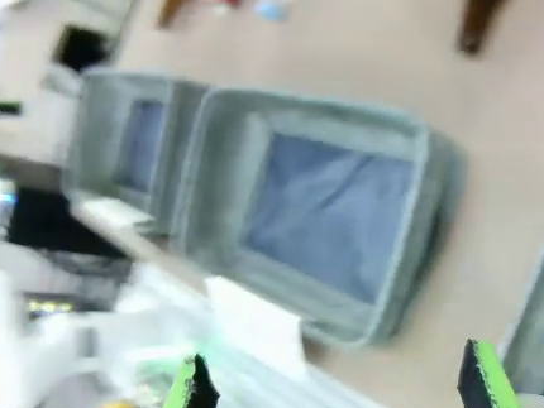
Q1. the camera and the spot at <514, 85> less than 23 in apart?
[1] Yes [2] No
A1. [1]

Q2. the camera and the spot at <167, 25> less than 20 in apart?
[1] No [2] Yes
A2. [1]

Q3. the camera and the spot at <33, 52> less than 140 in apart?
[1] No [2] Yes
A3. [2]

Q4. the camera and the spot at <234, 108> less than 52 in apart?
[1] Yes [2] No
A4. [1]

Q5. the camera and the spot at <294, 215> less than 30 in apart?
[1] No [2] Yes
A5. [2]

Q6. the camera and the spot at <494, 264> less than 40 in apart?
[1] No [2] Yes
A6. [2]

